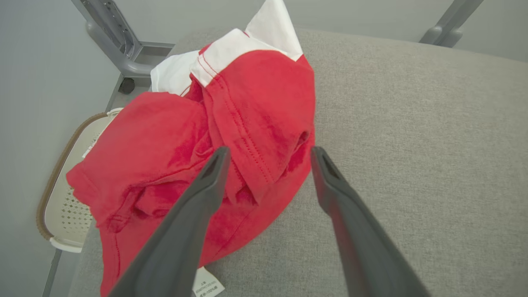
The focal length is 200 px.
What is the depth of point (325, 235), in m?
0.19
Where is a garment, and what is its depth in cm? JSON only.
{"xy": [255, 103], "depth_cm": 14.5}
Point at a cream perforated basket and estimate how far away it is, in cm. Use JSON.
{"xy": [62, 206], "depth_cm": 42.6}
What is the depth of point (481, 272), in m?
0.18
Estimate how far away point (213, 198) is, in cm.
8.0
